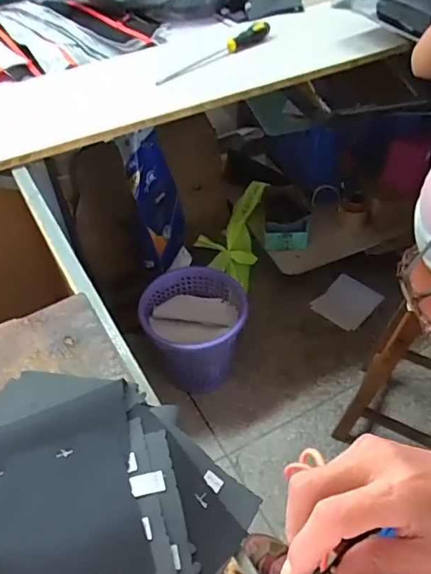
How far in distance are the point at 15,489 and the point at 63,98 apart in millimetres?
1129

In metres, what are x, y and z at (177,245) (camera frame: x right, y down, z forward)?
(-0.120, -0.130, 1.572)

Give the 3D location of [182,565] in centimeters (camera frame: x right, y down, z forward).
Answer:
(-2.9, 24.6, 41.8)

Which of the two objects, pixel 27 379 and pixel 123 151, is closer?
pixel 27 379

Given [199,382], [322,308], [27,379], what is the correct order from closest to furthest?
[27,379], [199,382], [322,308]

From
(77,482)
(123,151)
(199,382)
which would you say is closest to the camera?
(77,482)

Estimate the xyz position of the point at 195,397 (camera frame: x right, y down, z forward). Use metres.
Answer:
(-0.061, 0.340, 1.494)

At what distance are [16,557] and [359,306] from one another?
1443 millimetres

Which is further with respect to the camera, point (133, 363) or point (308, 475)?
point (133, 363)

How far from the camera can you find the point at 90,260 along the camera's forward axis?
1.691 meters

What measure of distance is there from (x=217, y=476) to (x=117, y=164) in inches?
47.05

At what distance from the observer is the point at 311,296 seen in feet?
5.459

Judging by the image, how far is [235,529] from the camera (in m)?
0.463

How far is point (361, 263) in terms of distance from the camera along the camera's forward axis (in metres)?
1.639

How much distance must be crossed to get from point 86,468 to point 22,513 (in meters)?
0.069

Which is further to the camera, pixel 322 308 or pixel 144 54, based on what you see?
pixel 322 308

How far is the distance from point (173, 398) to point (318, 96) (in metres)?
1.027

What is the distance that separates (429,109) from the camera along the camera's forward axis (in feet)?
4.755

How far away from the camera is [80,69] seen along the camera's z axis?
1319 mm

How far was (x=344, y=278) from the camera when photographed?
66.95 inches

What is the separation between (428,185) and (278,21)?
2.186 ft

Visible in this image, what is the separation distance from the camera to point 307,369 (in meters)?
1.609

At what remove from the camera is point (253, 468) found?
132.3cm
